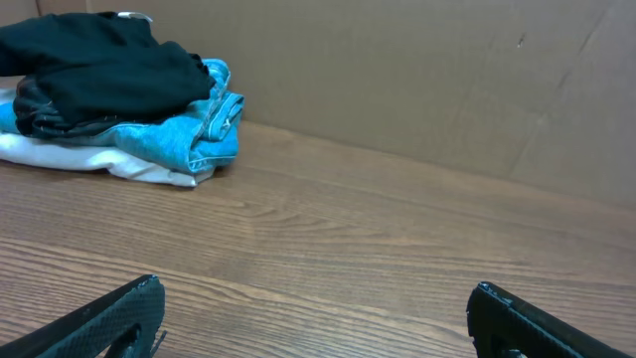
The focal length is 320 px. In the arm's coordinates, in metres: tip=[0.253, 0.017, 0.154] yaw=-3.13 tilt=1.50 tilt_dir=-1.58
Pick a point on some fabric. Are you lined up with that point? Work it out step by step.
Fabric: at (115, 79)
Spot straight below the gripper: below the image
Error right in the image ≈ -0.215 m
Error up in the image ≈ 0.292 m
Image right, in the arm's axes = (cos(yaw), sin(yaw)) = (cos(-3.13), sin(-3.13)) = (-1.000, -0.012)
Image up, in the arm's axes = (-sin(yaw), cos(yaw)) = (0.012, -1.000)
Move = error right × image right + error up × image up = -0.215 × (-1.000, -0.012) + 0.292 × (0.012, -1.000) = (0.219, -0.289) m
Goal = tip + move = (0.253, 0.017) + (0.219, -0.289) = (0.472, -0.272) m
Distance to move = √(0.219² + (-0.289)²) = 0.363 m
Lined up (within 0.02 m)? 0.363 ≥ 0.02, so no
